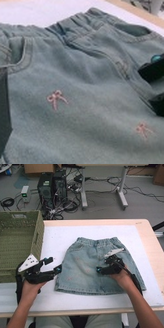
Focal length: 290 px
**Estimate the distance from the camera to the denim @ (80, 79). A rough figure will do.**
Around 300 millimetres.

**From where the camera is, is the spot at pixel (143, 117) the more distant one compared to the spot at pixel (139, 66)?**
No.

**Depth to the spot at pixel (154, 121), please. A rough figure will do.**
Around 278 millimetres.

